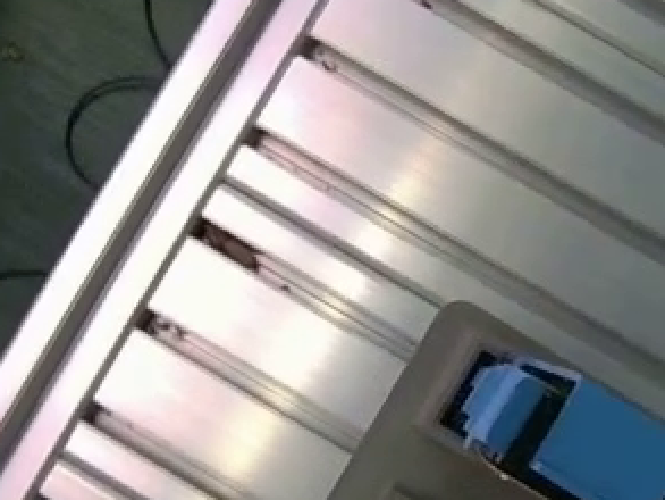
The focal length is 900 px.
what is distance of the disk near column 613, row 448 to the camera
Reply in plain English.
=> The disk near column 613, row 448 appears at a camera distance of 17.0cm.
what is distance of the spot at column 39, row 89 to the camera
Reply in plain English.
=> The spot at column 39, row 89 appears at a camera distance of 126.1cm.
what is distance of the spot at column 62, row 357 to the camera
Reply in plain English.
=> The spot at column 62, row 357 appears at a camera distance of 35.6cm.
what is distance of the spot at column 550, row 262 to the camera
Reply in plain English.
=> The spot at column 550, row 262 appears at a camera distance of 33.4cm.
what is distance of the spot at column 541, row 223 to the camera
Reply in plain English.
=> The spot at column 541, row 223 appears at a camera distance of 33.6cm.
what is distance of the spot at column 144, row 192 to the camera
Reply in plain English.
=> The spot at column 144, row 192 appears at a camera distance of 35.5cm.
